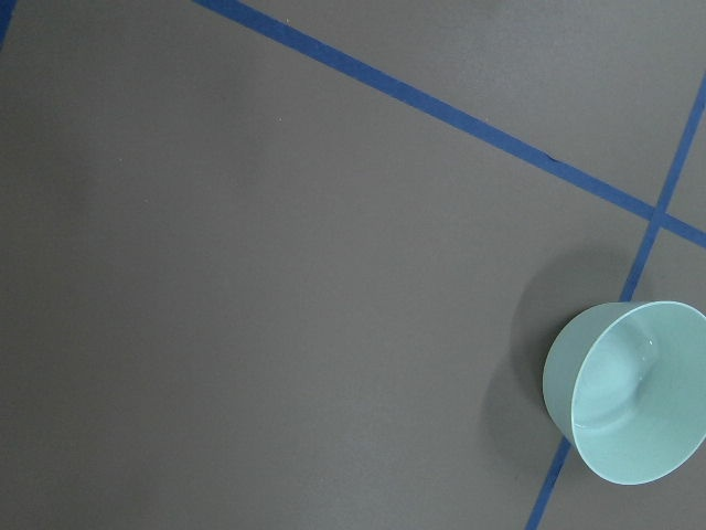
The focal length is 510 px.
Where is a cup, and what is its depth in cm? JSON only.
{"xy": [623, 381], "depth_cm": 36.0}
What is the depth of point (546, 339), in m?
0.342
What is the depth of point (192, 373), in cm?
28.4
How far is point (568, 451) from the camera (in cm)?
36.0
